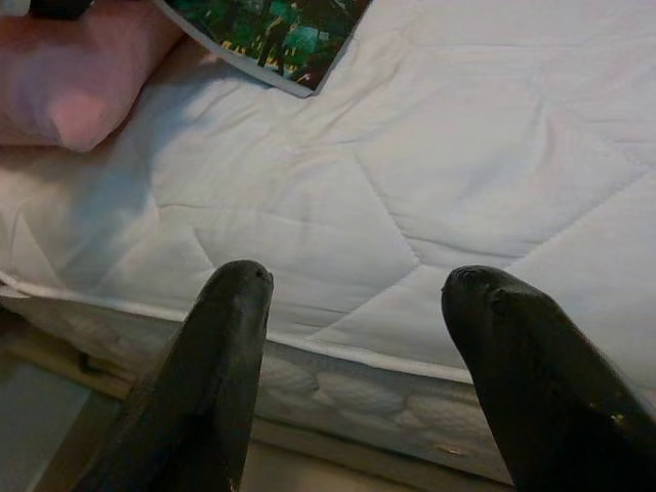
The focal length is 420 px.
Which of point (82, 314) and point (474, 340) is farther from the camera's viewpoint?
point (82, 314)

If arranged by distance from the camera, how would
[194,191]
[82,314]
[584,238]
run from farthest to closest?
[82,314], [194,191], [584,238]

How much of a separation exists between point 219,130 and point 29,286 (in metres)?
0.224

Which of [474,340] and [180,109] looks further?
[180,109]

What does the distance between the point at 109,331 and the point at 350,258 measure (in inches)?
10.81

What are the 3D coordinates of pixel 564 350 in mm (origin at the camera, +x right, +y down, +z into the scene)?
(37, 16, 64)

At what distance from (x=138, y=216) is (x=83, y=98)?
0.086 m

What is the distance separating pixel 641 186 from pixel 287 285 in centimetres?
19.3

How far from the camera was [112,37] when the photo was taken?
277 millimetres

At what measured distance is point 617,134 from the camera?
212 mm

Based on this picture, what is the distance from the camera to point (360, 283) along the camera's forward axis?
0.240 metres

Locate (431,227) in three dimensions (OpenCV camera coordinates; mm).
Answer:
(57, -9, 228)

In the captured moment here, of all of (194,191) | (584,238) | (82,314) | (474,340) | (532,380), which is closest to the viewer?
(532,380)

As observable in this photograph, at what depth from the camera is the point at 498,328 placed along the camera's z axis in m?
0.076

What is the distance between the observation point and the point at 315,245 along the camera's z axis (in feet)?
0.824

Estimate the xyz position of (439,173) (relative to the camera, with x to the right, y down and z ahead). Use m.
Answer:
(0.063, -0.040, 0.236)

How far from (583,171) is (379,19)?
0.210 metres

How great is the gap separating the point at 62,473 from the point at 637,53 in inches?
42.01

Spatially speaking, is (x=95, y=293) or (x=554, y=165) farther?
(x=95, y=293)

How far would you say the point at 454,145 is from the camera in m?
0.240

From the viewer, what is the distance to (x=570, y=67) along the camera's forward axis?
0.245 meters

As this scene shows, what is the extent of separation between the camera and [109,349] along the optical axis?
44.3 centimetres

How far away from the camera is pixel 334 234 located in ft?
0.812
